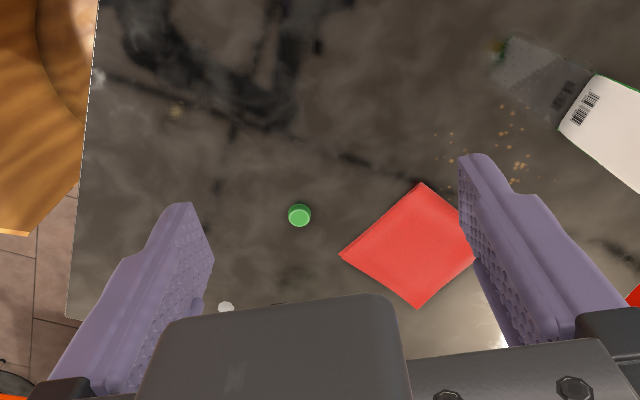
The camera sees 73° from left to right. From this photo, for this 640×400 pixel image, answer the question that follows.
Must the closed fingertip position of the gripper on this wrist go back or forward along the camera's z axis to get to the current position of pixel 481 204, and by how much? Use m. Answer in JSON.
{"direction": "back", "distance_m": 0.037}

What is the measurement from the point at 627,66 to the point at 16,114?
2.643 ft

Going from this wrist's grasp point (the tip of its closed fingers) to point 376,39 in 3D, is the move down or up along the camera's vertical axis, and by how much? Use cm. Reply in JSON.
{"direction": "up", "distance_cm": 16.0}

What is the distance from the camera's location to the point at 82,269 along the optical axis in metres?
0.560

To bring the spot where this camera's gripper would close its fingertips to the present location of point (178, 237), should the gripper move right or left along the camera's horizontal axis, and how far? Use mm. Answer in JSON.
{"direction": "left", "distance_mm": 49}

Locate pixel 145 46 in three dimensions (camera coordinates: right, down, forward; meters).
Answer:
(-0.170, -0.150, 0.420)

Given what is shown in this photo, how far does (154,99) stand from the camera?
447 millimetres

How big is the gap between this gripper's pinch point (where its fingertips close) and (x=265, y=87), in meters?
0.313

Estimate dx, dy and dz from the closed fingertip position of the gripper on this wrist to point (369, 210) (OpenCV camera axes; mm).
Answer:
(57, 8, 360)

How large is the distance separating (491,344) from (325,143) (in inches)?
16.04

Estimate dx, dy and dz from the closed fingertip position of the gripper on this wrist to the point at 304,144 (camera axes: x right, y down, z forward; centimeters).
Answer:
(-2.0, -6.5, 31.5)

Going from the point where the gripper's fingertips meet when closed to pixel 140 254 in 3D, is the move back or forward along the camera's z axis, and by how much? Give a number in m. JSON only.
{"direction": "back", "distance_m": 0.028}

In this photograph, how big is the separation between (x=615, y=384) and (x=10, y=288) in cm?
191.8

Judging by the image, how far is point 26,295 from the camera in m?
1.575

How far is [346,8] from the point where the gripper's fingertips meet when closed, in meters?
0.308

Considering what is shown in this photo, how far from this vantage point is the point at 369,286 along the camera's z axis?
57.9cm

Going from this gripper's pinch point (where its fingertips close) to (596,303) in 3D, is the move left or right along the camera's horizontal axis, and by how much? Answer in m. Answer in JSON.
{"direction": "right", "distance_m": 0.052}

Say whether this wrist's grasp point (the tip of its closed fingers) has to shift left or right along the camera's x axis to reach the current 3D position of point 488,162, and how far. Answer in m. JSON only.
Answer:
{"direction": "right", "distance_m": 0.051}

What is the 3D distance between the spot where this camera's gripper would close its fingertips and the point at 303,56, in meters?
0.306

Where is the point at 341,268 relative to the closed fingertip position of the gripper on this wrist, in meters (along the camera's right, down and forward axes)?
(0.026, 0.086, 0.405)
